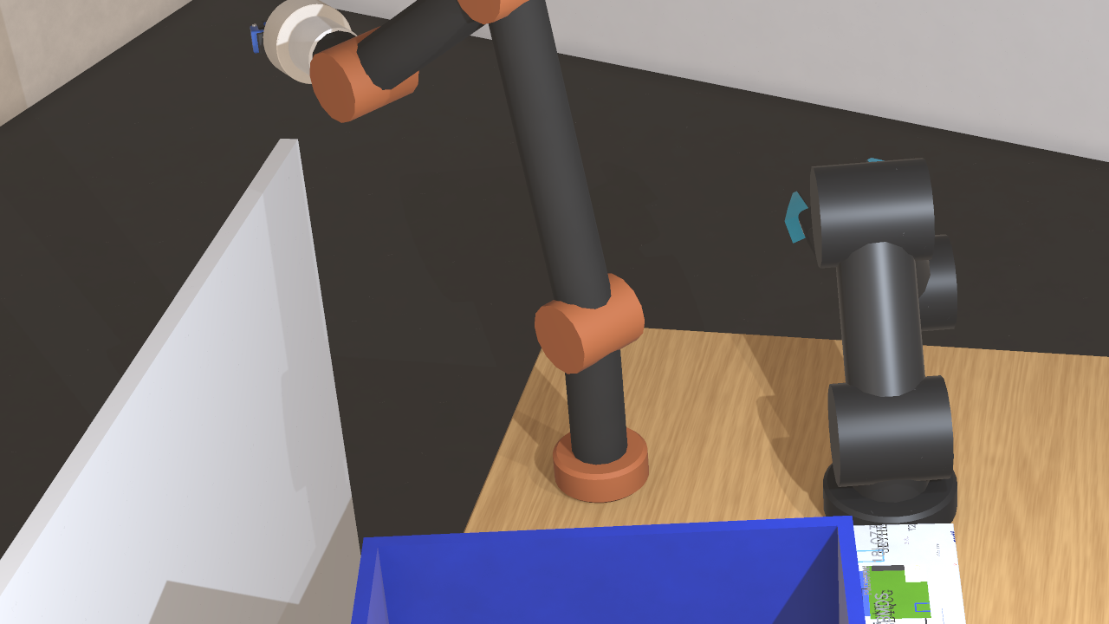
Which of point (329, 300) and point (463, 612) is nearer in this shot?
point (463, 612)

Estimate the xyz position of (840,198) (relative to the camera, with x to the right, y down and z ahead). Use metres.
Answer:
(0.265, -0.105, 2.269)

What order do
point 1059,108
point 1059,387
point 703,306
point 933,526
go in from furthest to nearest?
point 1059,108
point 703,306
point 1059,387
point 933,526

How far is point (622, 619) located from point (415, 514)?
168.8cm

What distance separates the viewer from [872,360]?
7.461ft

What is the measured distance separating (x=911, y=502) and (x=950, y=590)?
0.528ft

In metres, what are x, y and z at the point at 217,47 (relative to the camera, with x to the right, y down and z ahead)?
(-0.706, -0.554, 5.127)

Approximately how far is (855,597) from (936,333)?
2152 millimetres

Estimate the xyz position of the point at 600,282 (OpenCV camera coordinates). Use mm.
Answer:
(43, -27, 2298)

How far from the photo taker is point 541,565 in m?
2.009

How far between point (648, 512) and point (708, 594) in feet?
1.177

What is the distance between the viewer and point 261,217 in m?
2.544

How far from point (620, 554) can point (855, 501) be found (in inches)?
15.13

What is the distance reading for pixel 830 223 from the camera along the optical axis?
2268 mm

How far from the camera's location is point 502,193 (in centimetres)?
451.0

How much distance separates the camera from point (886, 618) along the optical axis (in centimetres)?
213.0

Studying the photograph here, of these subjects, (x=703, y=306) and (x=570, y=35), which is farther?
(x=570, y=35)

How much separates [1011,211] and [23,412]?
68.40 inches

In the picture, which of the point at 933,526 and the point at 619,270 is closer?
the point at 933,526

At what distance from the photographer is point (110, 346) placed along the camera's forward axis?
417.1 centimetres

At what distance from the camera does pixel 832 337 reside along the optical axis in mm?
4023

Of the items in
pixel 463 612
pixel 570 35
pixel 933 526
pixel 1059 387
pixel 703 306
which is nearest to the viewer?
pixel 463 612

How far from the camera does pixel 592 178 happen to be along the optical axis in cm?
453.1
